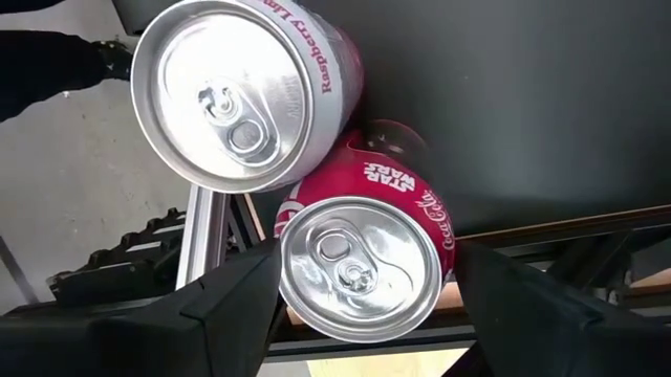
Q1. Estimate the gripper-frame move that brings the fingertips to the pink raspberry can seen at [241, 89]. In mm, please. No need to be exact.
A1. Left by 39 millimeters, up by 48 millimeters and forward by 9 millimeters.

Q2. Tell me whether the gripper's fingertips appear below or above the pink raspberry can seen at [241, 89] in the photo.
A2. Below.

